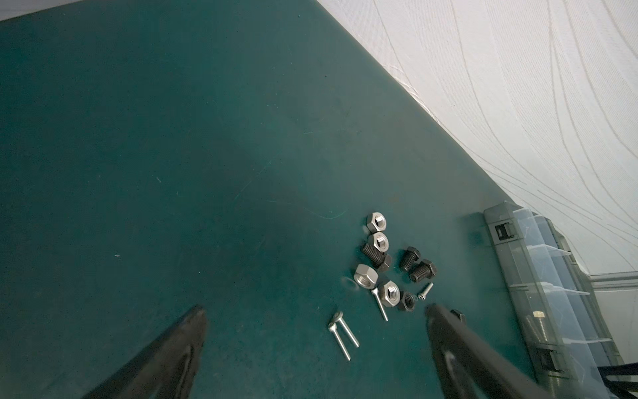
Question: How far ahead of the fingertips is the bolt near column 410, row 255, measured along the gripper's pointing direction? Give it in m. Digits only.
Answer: 0.17

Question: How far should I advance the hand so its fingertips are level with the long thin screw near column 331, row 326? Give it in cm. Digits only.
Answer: 8

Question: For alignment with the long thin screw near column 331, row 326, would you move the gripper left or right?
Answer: right

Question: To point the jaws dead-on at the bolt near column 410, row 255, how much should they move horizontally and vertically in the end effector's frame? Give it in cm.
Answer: right: 13 and down: 11

